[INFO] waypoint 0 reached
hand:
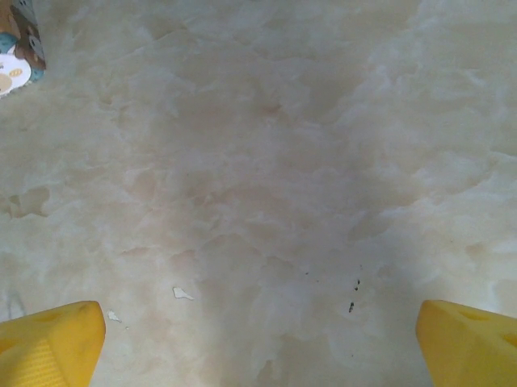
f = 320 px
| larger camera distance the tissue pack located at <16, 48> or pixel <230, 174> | The tissue pack located at <16, 48> |
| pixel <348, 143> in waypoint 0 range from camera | 9.0 in |
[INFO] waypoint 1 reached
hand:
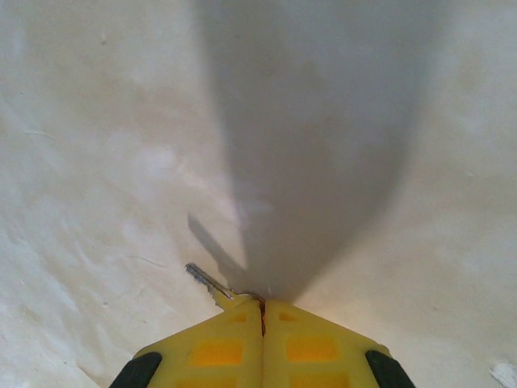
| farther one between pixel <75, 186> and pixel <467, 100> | Pixel <75, 186> |
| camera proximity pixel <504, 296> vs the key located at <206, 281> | Pixel <504, 296> |
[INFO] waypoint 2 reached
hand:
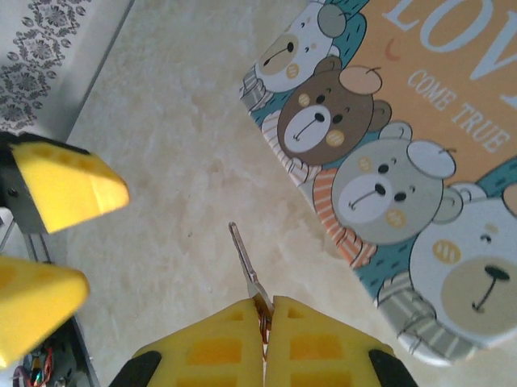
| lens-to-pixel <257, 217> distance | 10.1 in |
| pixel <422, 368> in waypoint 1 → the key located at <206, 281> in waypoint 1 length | 2.6 in |
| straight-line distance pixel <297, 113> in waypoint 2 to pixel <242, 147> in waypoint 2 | 5.0 in |
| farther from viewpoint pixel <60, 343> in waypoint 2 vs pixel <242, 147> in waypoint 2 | Pixel <60, 343> in waypoint 2 |
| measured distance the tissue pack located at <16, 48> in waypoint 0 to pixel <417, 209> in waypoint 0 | 14.0 in |
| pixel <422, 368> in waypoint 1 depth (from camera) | 3.4 in |
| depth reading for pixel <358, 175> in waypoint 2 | 5.3 in |
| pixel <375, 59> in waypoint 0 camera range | 9.7 in |
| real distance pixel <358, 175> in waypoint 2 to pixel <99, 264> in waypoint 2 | 14.1 in |
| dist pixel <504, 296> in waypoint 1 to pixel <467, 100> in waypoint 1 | 1.9 in |
